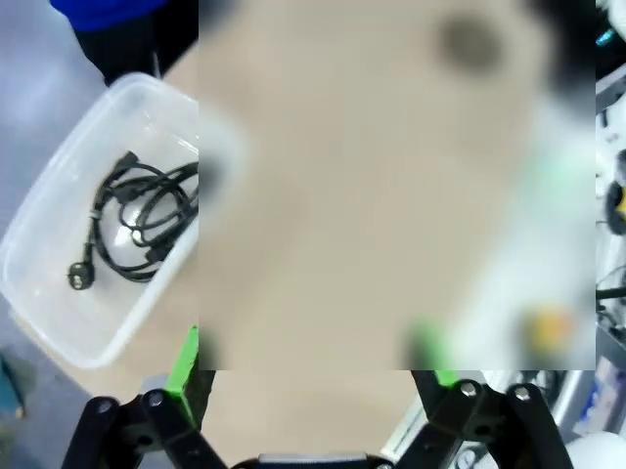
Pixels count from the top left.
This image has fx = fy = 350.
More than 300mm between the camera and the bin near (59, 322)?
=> Yes
